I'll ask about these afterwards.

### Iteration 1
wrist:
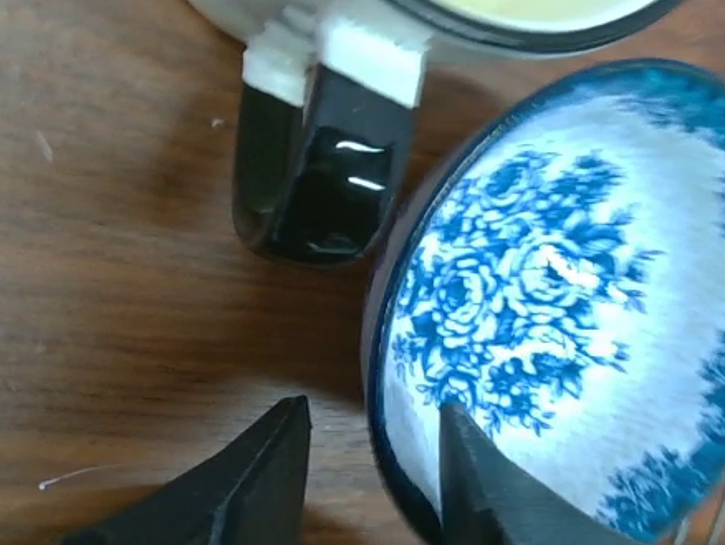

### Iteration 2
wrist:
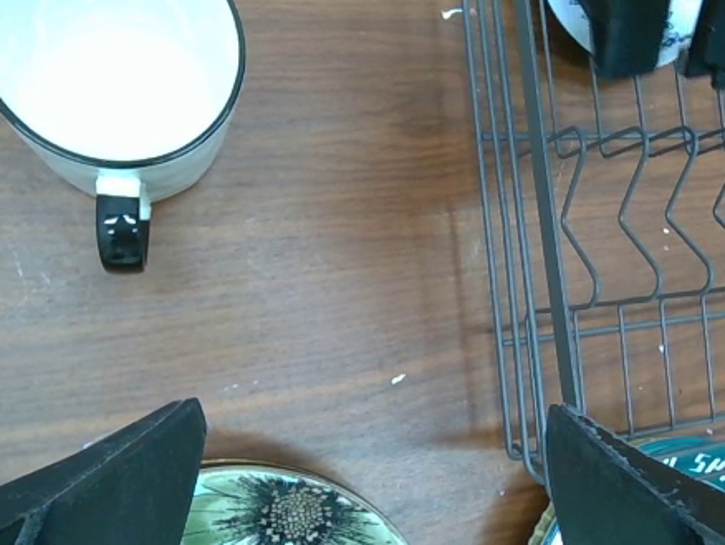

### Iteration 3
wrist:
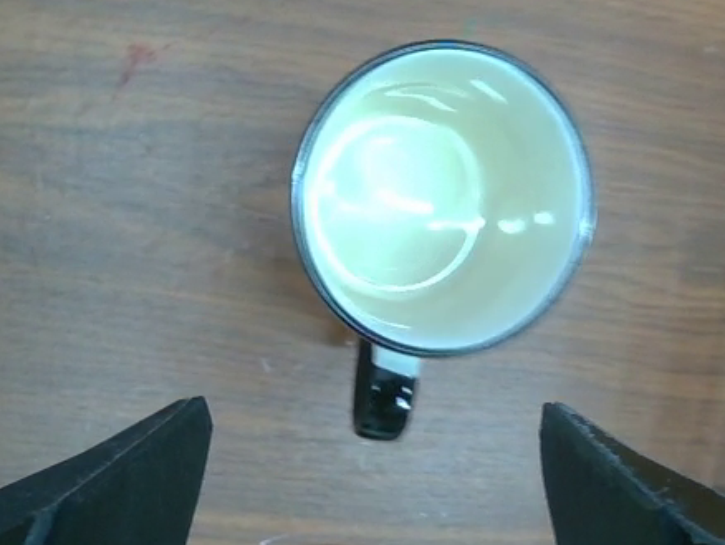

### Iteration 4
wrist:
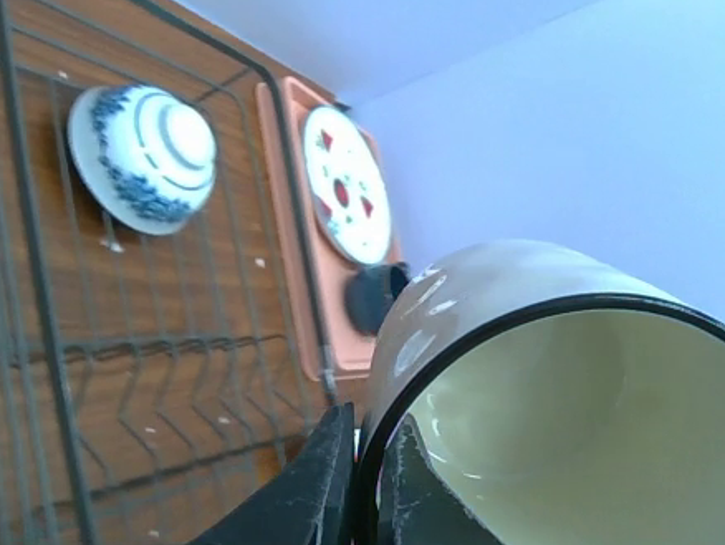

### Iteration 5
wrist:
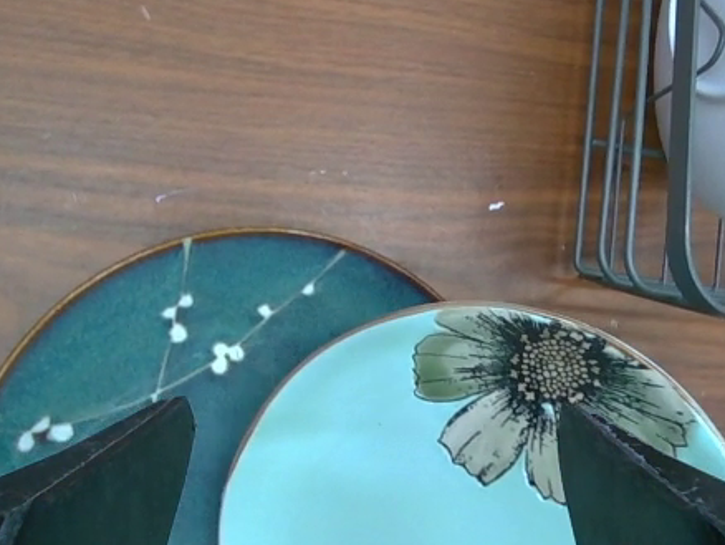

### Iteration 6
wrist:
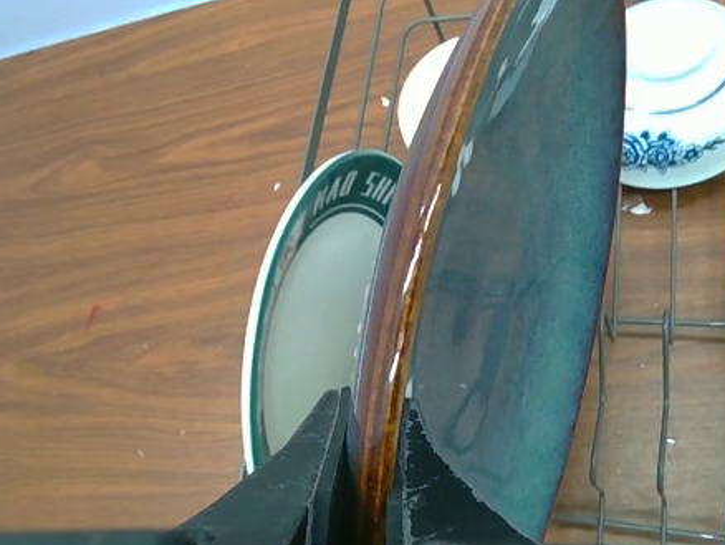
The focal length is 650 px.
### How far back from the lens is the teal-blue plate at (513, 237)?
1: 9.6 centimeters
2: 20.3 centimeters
2

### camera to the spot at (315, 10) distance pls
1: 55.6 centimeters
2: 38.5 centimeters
1

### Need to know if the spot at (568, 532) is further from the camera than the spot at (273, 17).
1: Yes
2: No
2

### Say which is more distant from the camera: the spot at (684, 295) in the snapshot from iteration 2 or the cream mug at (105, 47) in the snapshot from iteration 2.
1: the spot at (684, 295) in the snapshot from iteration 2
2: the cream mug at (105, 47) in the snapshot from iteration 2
1

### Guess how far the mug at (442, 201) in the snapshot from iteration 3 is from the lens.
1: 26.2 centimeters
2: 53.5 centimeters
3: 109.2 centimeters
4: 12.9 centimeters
1

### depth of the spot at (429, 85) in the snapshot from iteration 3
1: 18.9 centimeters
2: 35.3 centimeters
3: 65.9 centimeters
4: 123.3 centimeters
1

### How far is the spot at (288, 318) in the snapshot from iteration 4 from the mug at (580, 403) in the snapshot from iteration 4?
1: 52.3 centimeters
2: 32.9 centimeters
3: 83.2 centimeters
1

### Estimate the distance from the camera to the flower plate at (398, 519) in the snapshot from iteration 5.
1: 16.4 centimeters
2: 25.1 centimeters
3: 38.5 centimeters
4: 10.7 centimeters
2

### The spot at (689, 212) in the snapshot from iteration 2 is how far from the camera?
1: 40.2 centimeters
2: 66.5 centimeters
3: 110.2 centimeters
1

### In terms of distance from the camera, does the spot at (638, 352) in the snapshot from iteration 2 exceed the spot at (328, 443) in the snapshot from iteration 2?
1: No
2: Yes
2

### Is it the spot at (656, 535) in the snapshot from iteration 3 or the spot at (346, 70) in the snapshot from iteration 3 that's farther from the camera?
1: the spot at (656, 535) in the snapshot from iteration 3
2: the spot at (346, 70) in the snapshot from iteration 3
2

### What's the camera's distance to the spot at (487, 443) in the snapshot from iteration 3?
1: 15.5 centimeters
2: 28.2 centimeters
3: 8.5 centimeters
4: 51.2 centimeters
2

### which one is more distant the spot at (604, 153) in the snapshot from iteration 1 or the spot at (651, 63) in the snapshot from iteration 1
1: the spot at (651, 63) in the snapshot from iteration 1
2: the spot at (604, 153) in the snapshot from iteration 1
2

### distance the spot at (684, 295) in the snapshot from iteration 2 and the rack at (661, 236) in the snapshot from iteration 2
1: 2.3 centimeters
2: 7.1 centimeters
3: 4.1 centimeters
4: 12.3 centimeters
3

